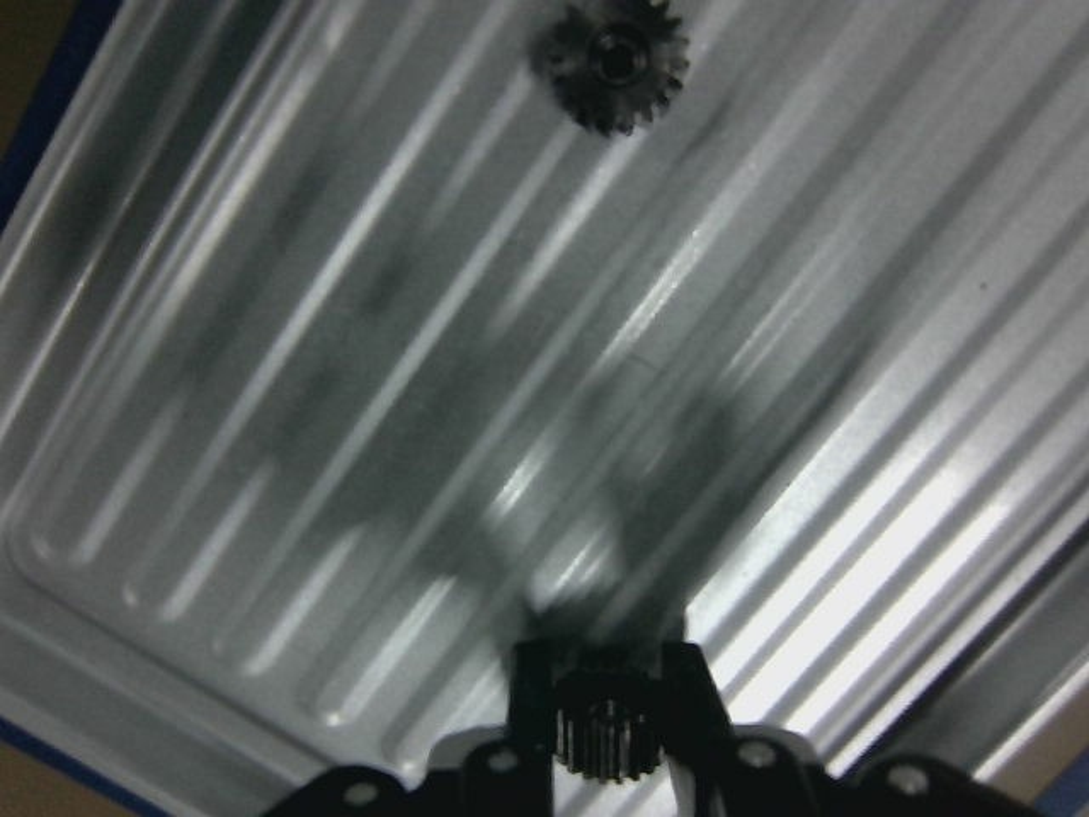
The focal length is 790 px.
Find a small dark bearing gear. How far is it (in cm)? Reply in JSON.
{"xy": [615, 55], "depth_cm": 12.0}
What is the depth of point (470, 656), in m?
0.160
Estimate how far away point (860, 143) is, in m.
0.134
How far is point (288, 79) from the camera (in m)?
0.134
